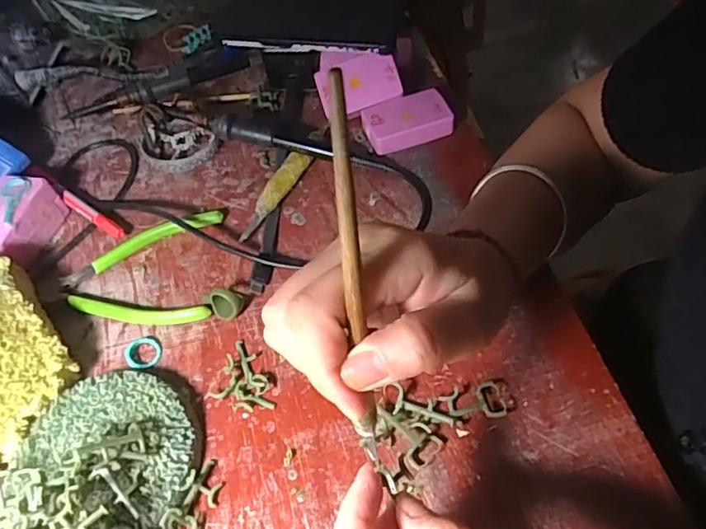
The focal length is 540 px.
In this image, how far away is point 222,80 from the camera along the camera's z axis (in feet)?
1.771

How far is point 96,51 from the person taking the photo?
0.600m

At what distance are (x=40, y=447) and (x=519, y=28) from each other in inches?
74.14

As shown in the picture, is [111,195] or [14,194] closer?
[14,194]

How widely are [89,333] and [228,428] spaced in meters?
0.131

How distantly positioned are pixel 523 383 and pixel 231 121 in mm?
302

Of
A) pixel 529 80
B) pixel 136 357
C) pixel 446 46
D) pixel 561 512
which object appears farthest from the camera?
pixel 529 80

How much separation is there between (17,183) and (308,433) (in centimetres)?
30.2

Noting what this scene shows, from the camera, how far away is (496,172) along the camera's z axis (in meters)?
0.354

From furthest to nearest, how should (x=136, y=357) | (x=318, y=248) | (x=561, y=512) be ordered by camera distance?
(x=318, y=248), (x=136, y=357), (x=561, y=512)

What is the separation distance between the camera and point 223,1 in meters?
0.615

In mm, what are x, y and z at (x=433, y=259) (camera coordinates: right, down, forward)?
(31, -2, 207)

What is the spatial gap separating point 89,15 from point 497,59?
1.418m

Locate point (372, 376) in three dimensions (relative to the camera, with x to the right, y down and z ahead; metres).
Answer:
(0.007, 0.041, 0.197)

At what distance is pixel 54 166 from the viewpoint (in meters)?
0.498

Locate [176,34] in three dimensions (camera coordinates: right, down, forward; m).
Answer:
(-0.198, -0.257, 0.604)

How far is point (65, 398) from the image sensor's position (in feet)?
1.078

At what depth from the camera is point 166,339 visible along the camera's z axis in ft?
1.215

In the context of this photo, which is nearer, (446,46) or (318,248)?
(318,248)

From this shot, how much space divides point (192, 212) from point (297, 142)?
0.337 feet

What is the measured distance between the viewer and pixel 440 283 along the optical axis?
0.690ft

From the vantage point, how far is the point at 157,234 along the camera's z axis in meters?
0.419
